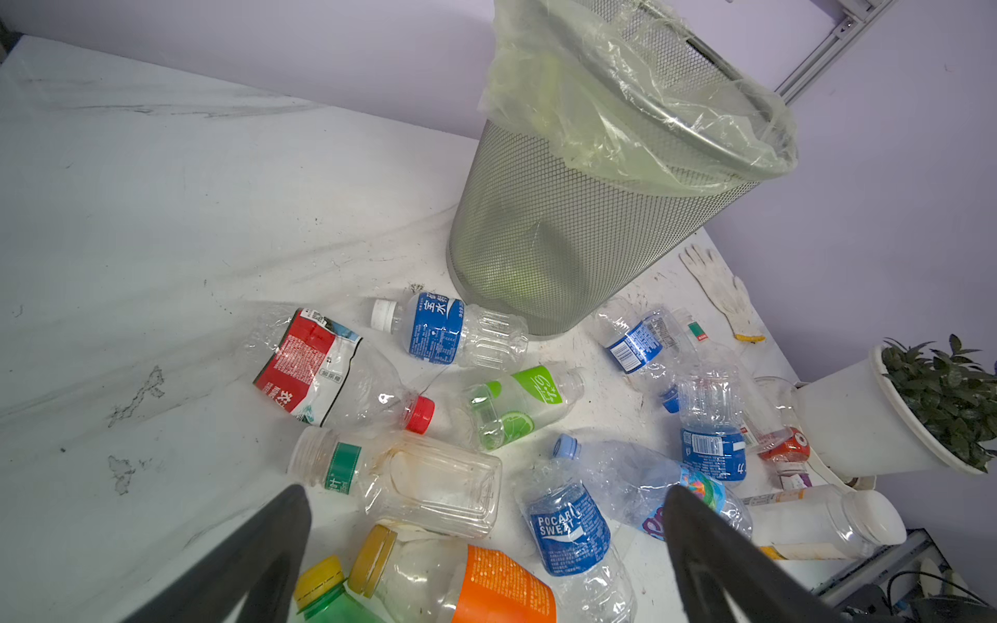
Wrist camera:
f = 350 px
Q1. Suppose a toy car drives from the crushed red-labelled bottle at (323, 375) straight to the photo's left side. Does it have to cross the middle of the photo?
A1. no

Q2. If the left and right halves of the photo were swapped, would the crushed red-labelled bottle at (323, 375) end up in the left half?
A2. no

